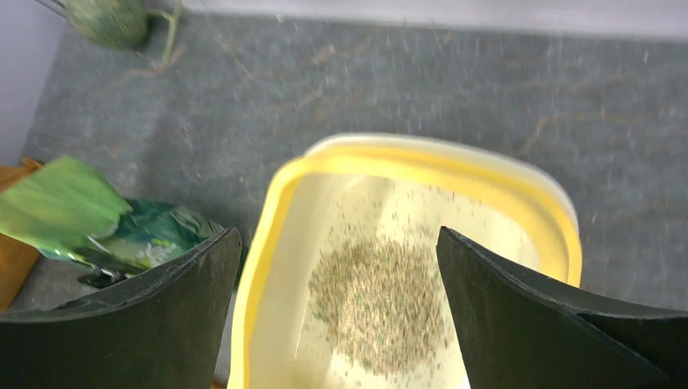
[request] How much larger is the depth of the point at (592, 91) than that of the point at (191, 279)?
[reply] around 11 inches
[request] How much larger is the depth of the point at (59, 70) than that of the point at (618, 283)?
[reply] around 14 inches
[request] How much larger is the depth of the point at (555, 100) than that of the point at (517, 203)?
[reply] around 6 inches
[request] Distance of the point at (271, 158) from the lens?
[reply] around 19 inches
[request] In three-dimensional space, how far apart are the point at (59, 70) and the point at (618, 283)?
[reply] around 38 inches
